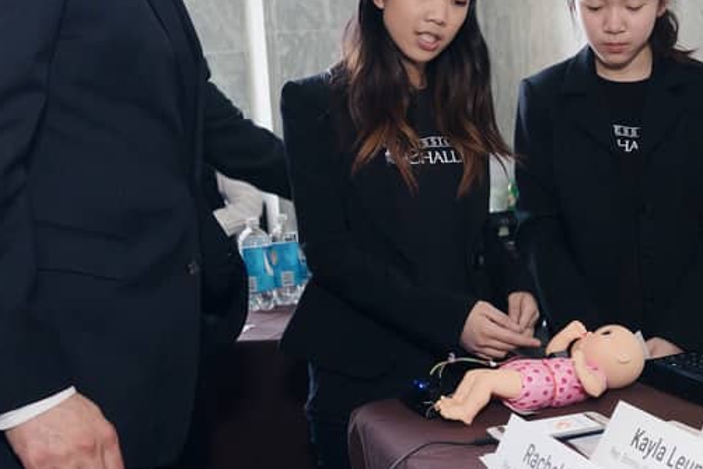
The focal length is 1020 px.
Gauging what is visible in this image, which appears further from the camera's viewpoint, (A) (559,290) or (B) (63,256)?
(A) (559,290)

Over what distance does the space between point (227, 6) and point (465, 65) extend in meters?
2.50

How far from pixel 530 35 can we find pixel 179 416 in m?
2.72

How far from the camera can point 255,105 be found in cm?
405

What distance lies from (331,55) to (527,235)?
6.96 feet

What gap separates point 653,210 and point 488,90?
0.35 m

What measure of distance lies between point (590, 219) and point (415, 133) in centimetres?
34

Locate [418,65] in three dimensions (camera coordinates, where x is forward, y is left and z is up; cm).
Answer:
(173, -11, 29)

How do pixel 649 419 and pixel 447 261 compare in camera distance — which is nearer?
pixel 649 419

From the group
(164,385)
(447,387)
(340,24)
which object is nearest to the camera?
(164,385)

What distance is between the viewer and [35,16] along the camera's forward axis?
974 millimetres

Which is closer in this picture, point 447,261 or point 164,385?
point 164,385

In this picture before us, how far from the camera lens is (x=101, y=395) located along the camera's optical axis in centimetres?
106

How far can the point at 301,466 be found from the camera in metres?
2.42

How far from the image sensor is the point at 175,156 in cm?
112

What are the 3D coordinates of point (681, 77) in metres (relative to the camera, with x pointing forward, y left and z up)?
(1.67, -0.56, 0.27)

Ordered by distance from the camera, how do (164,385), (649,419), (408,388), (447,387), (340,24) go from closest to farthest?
(649,419)
(164,385)
(447,387)
(408,388)
(340,24)

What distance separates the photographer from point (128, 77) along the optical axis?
1.07 meters

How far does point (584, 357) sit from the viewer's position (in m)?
1.24

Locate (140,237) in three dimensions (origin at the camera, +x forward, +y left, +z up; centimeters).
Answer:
(107, 21, 0)

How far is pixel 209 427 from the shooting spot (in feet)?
7.79

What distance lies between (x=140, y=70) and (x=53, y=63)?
0.08 metres

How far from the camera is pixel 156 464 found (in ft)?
3.61
